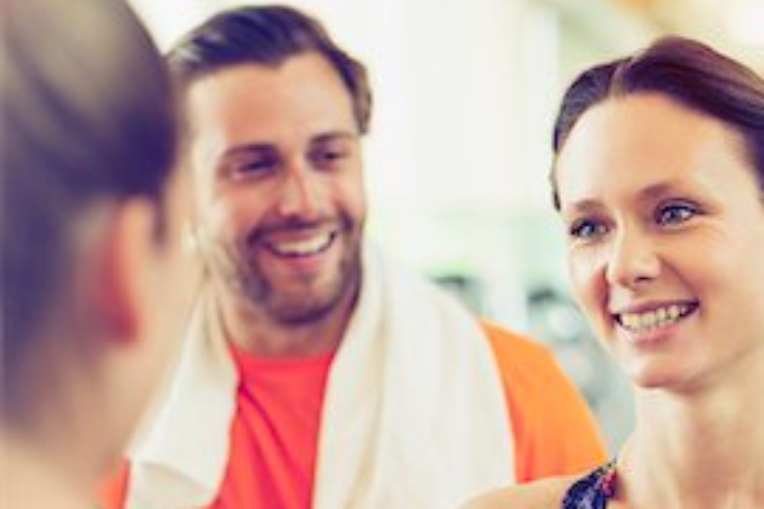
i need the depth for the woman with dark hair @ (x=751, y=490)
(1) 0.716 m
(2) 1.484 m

2

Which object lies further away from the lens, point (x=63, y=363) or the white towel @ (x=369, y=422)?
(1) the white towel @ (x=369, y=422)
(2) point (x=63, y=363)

1

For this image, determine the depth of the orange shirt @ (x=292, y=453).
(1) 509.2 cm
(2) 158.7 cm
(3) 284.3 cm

2

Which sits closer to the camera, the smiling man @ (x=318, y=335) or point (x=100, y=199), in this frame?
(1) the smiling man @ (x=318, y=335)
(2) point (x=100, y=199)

2

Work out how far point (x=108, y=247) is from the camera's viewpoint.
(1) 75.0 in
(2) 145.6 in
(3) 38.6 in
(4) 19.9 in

3

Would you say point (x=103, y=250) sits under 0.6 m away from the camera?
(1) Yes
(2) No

2

